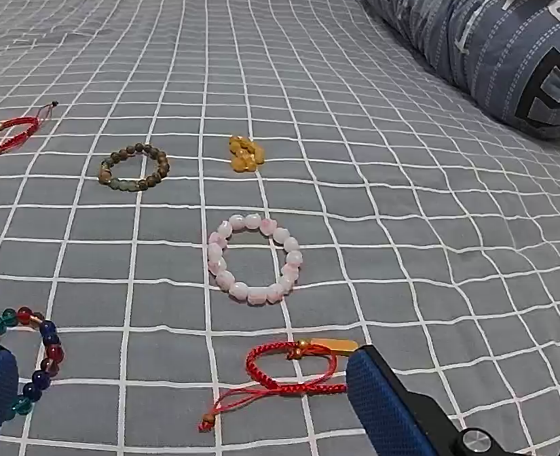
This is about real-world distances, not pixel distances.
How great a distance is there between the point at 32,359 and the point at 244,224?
0.585ft

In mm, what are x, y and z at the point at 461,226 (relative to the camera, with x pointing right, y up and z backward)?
(171, 2, -366)

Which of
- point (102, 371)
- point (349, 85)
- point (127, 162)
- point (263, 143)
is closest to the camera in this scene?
point (102, 371)

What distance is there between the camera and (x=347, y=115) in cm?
49.7

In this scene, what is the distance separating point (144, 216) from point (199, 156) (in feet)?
0.32

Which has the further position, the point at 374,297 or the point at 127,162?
the point at 127,162

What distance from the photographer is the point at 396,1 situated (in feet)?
2.59

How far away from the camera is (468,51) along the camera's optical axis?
0.62 meters

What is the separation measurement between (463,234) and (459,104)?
38.0 cm

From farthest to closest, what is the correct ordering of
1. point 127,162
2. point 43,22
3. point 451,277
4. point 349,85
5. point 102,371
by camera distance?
point 43,22 > point 349,85 > point 127,162 > point 451,277 > point 102,371

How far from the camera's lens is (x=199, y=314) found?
249mm

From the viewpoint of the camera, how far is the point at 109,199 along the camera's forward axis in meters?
0.31

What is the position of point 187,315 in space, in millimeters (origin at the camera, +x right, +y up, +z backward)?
(-55, -54, -247)

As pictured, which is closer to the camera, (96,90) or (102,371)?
(102,371)

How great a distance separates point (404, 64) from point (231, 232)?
62.7 centimetres

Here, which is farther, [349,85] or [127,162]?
[349,85]

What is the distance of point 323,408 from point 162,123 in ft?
1.04

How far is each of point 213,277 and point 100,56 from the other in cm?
47.0

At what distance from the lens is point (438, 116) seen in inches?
21.94

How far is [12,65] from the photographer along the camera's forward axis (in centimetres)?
50.5

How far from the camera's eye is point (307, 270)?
0.30 meters

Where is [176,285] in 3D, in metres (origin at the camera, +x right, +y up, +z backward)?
(-0.066, -0.037, -0.261)

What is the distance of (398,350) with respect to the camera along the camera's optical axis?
258mm
